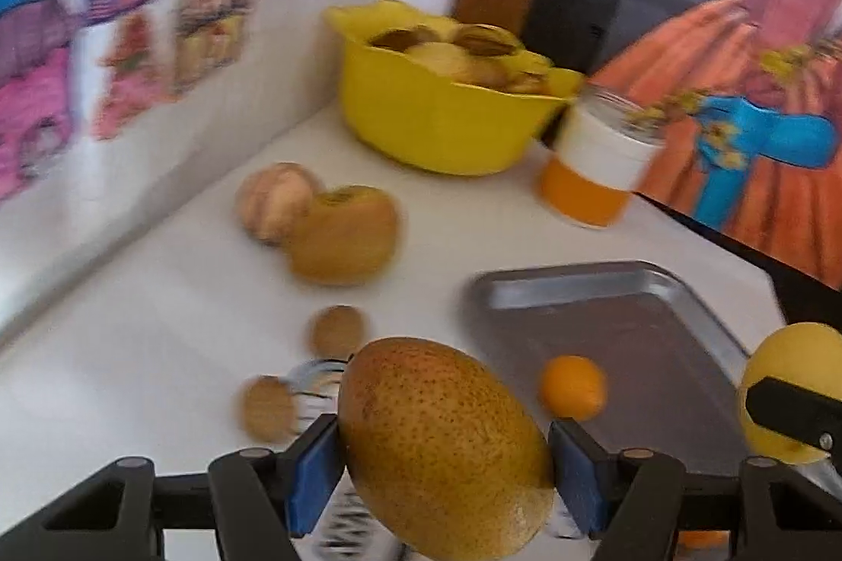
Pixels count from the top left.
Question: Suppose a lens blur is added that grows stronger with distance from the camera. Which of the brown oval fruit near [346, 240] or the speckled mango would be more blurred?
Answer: The brown oval fruit

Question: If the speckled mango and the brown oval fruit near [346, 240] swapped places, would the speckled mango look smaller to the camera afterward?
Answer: Yes

